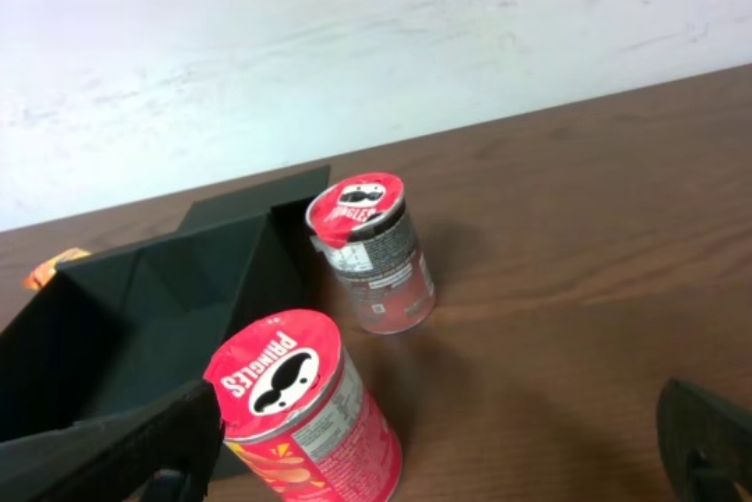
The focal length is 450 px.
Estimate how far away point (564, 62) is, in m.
0.560
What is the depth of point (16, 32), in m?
0.560
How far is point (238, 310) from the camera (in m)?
0.280
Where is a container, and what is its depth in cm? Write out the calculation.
Pixel: (311, 434)
Opposite edges: (239, 455), (363, 387)
Size in pixels = sqrt((363 - 239)^2 + (455 - 387)^2) = 141 px
True size ≈ 5.9 cm
Depth = focal length * true size / size in pixels = 450 * 5.9 / 141 = 18.8 cm
